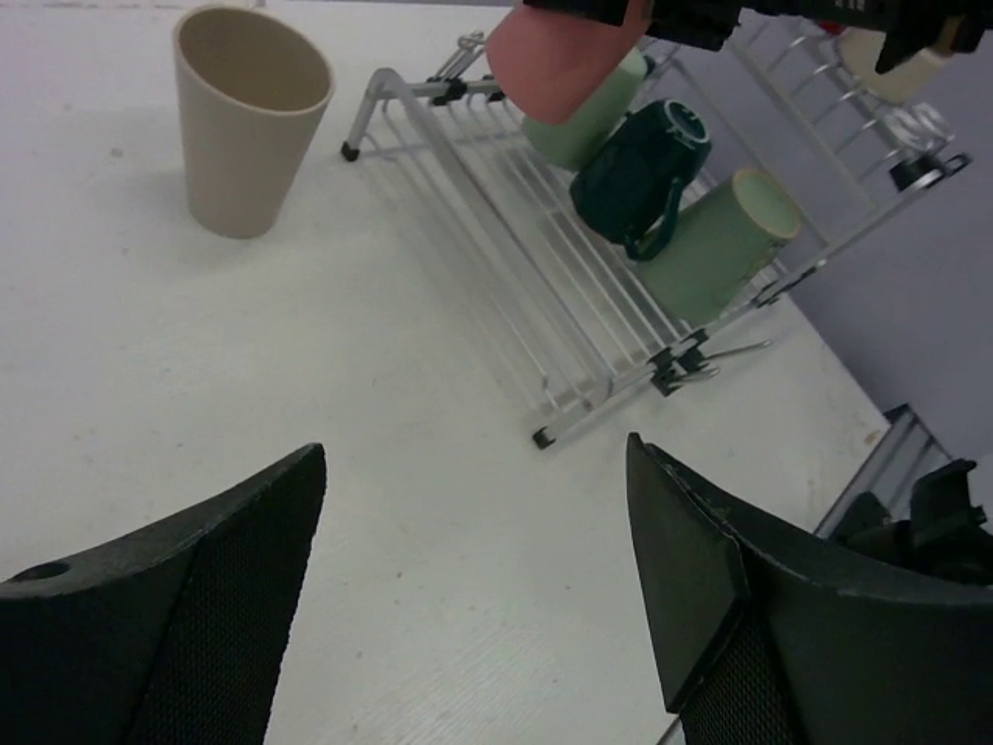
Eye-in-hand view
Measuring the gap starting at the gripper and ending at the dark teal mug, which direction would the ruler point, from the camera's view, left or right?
right
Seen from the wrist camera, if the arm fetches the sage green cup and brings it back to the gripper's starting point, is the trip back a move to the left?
yes
